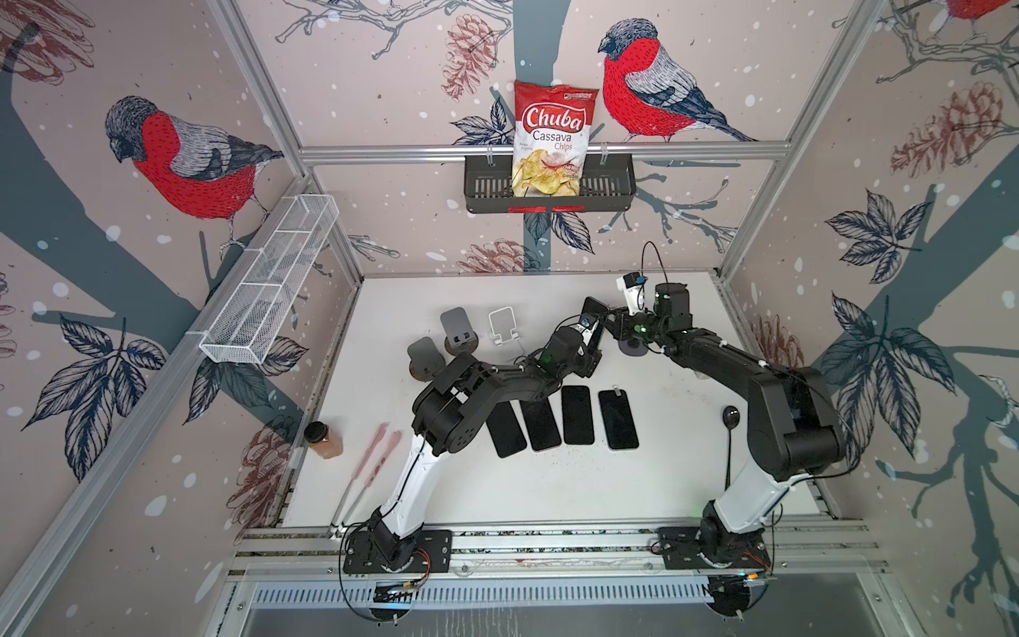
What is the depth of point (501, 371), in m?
0.645
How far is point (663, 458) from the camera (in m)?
0.866
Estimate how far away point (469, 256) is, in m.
1.235
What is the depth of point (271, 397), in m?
0.869
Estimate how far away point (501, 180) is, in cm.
96.6
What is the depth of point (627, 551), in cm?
75.6
